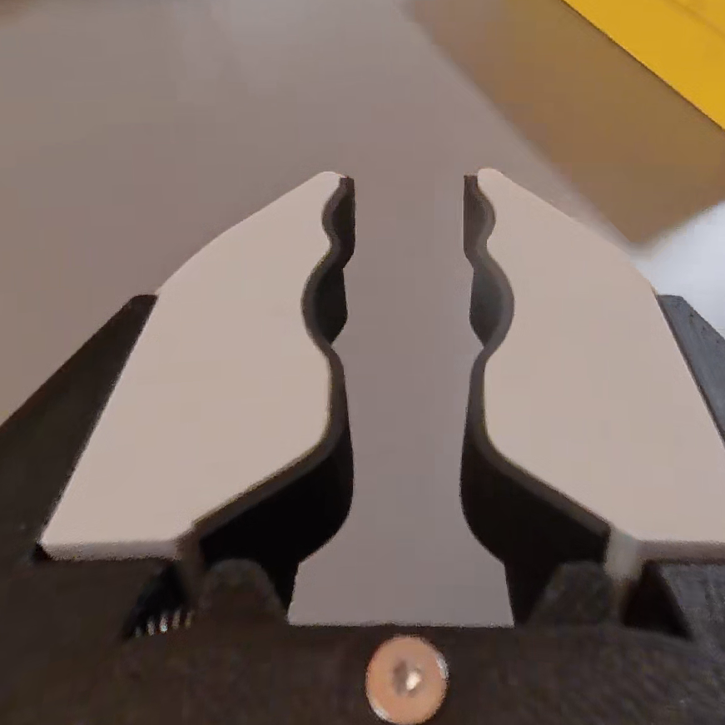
Looking at point <38, 182> and point <661, 113>, the one further back is point <661, 113>.
The distance between the camera and point <714, 579> comes out to 6 cm.
From where the picture was taken, point <179, 295> is about 10 cm away.
The scene depth at point <468, 499> is 8 cm.
Measured in 3D, the distance from point <535, 118> to point <255, 478> is 35 cm.
Between point <255, 478> and point <535, 118>, the one lying at greater depth is point <535, 118>.
A string stretched from point <661, 113> to point <468, 499> would measure 39 cm.
